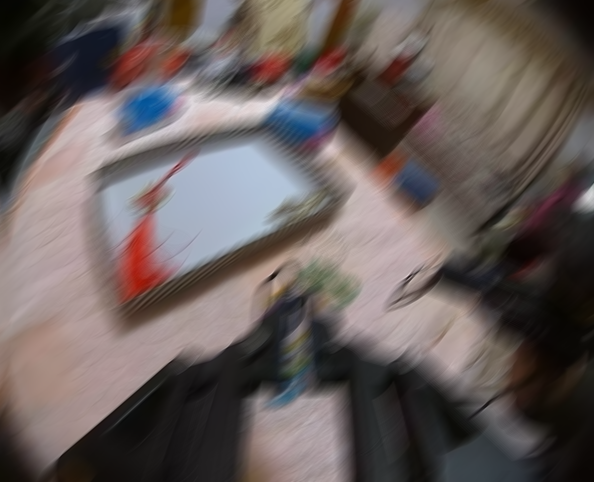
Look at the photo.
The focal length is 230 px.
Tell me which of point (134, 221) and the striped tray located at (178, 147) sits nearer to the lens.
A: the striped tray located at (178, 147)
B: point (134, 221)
B
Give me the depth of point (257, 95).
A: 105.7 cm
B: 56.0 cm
B
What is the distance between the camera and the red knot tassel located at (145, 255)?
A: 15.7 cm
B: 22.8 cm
B
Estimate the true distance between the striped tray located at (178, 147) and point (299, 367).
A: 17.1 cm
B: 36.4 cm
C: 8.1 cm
B
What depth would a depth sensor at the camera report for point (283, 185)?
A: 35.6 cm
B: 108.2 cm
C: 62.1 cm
A
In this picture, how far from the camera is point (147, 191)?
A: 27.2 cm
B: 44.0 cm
A
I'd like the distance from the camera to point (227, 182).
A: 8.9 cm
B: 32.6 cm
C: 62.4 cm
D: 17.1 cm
B
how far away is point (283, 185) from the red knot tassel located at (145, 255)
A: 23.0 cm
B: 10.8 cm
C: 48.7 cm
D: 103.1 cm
A
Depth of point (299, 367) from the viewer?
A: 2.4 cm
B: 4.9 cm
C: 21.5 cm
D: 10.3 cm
C
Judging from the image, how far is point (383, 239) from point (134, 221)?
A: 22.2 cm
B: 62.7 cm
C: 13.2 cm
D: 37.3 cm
D
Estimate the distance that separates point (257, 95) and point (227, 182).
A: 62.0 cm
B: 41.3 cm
B
